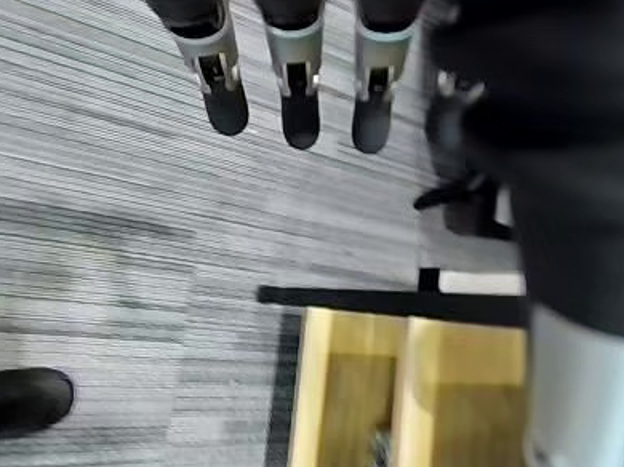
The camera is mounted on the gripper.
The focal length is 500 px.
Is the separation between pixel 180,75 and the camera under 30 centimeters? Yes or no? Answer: No
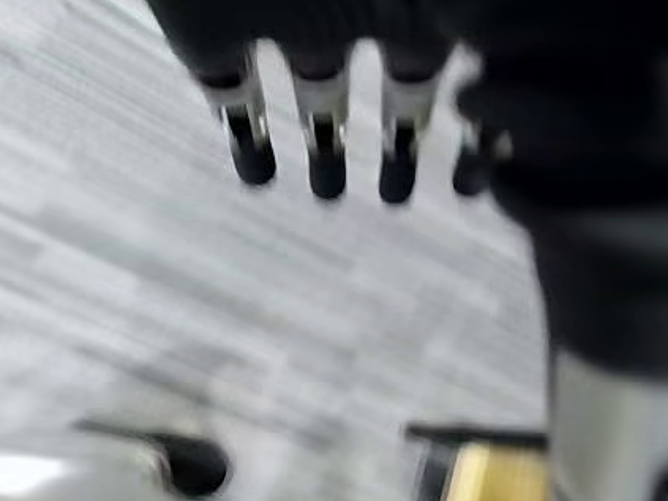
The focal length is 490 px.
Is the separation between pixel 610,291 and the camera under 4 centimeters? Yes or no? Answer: No
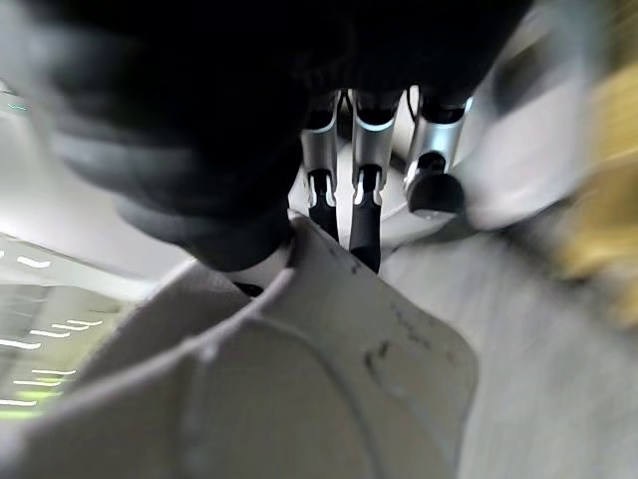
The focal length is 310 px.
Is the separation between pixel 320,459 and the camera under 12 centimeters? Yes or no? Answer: Yes
